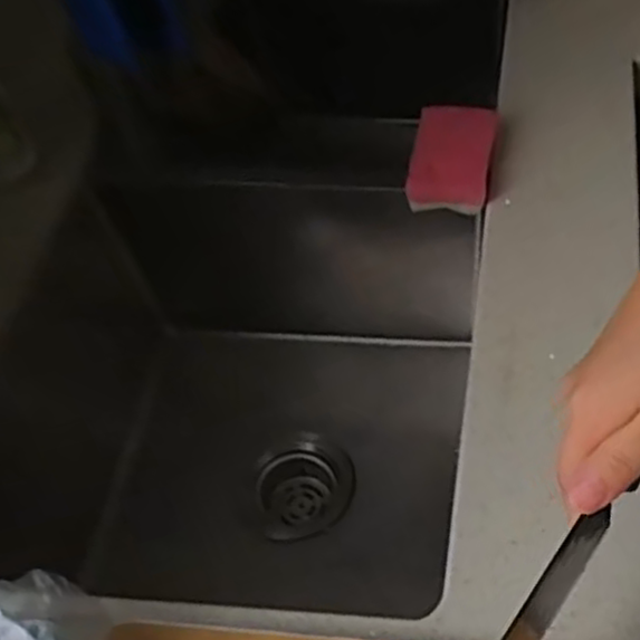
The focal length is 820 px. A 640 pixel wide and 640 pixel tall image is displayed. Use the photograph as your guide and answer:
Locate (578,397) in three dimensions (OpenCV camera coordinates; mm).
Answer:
(109, 33, 333)

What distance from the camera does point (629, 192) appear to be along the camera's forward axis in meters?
0.646

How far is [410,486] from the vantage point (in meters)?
0.763

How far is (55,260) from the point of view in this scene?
0.841 meters

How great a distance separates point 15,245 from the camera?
2.665ft

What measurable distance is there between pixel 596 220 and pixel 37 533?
539 millimetres

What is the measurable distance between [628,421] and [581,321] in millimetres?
256

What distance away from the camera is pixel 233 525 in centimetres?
76.8

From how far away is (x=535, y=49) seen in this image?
0.774 metres

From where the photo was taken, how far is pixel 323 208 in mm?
907

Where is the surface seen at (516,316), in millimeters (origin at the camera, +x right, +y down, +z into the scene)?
(142, -2, 579)

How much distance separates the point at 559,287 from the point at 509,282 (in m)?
0.037

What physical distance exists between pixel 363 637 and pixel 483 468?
13.1 centimetres

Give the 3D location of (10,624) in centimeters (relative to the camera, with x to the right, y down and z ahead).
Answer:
(-15.2, 15.7, 44.3)

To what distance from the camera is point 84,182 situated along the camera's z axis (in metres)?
0.776

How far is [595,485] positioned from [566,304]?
280 millimetres

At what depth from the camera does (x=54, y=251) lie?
831 mm
